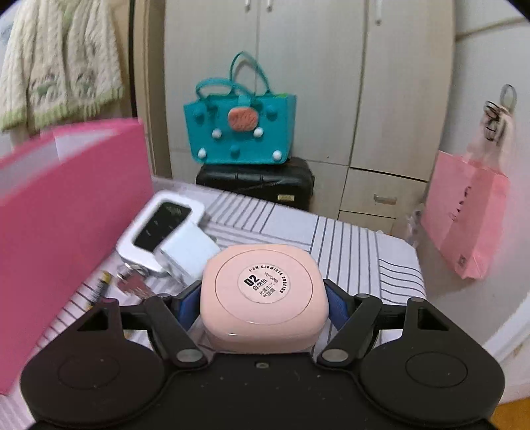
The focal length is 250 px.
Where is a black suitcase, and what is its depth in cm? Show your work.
Pixel: (288, 184)
Opposite edges: (221, 164), (313, 186)
Apparent size = √((313 - 221)² + (186 - 164)²) = 95 px
Physical size ≈ 28.5 cm
Distance = focal length · physical size / apparent size = 250 · 28.5 / 95 = 75.0 cm
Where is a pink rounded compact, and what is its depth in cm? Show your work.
Pixel: (264, 299)
Opposite edges: (200, 301), (326, 296)
Apparent size = √((326 - 200)² + (301 - 296)²) = 126 px
Physical size ≈ 5.9 cm
Distance = focal length · physical size / apparent size = 250 · 5.9 / 126 = 11.7 cm
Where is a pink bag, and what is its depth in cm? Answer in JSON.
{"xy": [76, 184], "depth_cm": 15.7}
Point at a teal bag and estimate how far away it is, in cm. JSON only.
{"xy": [236, 127], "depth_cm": 63.2}
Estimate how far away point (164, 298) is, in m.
0.09
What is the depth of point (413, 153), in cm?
75.4
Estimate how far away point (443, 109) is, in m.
0.63
